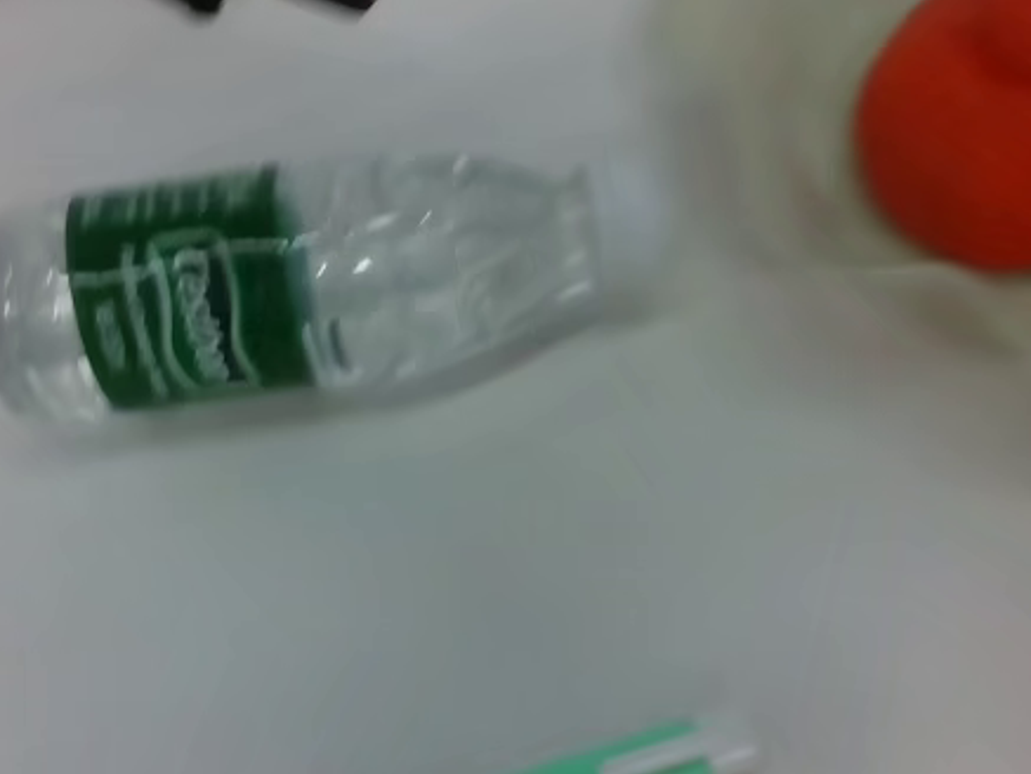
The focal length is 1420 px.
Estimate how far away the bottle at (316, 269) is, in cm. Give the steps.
True span ≈ 5.7 cm
Edges: (306, 167), (328, 390)
Apparent span = sqrt((328 - 306)^2 + (390 - 167)^2) = 224 px
Depth = focal length * true span / apparent span = 1420 * 5.7 / 224 = 36.1 cm
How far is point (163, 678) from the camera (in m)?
0.352
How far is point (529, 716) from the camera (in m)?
0.337
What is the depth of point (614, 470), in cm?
36.7
